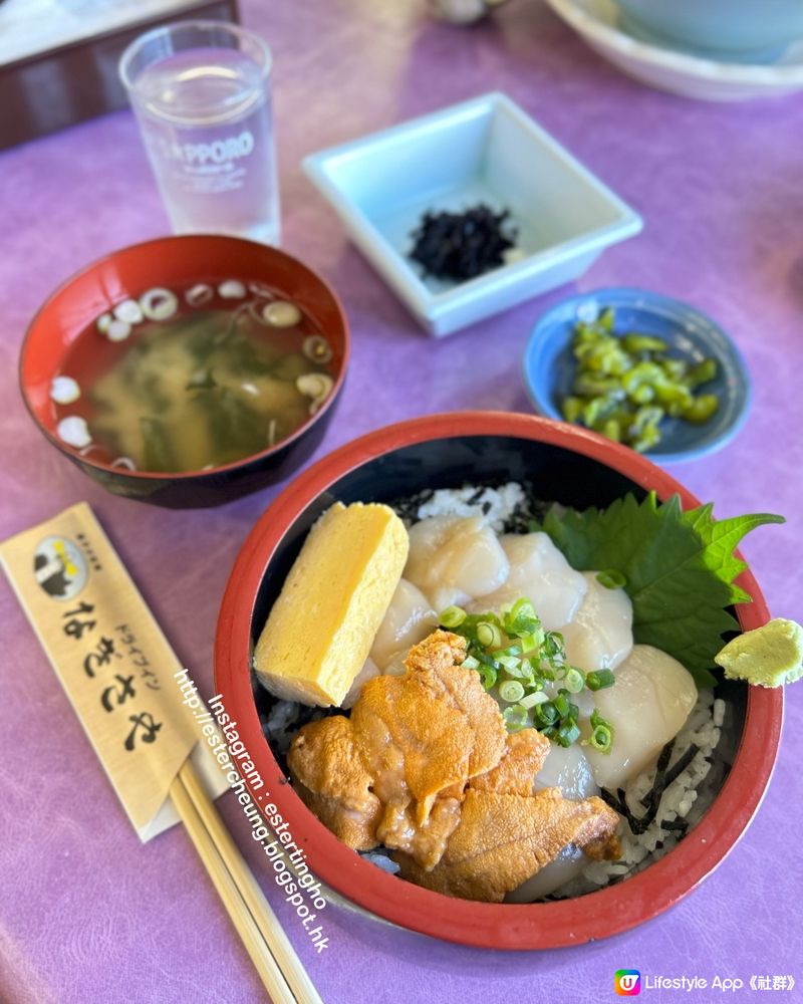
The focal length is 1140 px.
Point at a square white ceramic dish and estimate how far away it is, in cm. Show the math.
Location: (463, 181)
Endpoints: (312, 181), (637, 229)
Apparent size = √((637 - 312)² + (229 - 181)²) = 329 px
Real size ≈ 13.9 cm
Distance = focal length × real size / apparent size = 1140 × 13.9 / 329 = 48.2 cm
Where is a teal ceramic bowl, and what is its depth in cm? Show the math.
Location: (681, 343)
Endpoints: (536, 327), (749, 400)
Apparent size = √((749 - 536)² + (400 - 327)²) = 225 px
Real size ≈ 8.7 cm
Distance = focal length × real size / apparent size = 1140 × 8.7 / 225 = 44.1 cm
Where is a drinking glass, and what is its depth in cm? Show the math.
Location: (208, 126)
Endpoints: (180, 21), (240, 236)
Apparent size = √((240 - 180)² + (236 - 21)²) = 223 px
Real size ≈ 8.8 cm
Distance = focal length × real size / apparent size = 1140 × 8.8 / 223 = 45.0 cm
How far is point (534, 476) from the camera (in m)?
0.376
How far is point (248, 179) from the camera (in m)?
0.453
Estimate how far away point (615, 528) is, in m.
0.360
